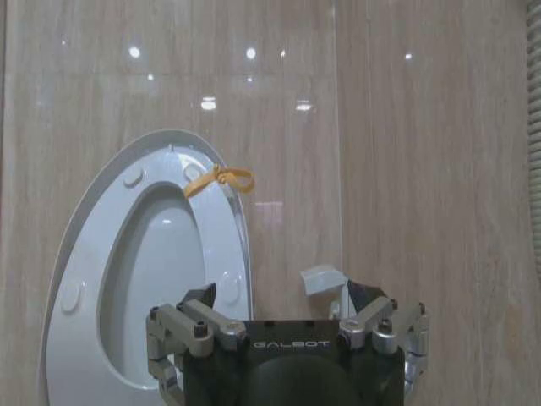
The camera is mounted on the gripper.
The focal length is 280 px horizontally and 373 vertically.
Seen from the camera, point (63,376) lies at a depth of 49.5 cm.
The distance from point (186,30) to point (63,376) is 81.0 cm.
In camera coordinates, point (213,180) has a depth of 57.3 cm.
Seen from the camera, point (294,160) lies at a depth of 94.6 cm.
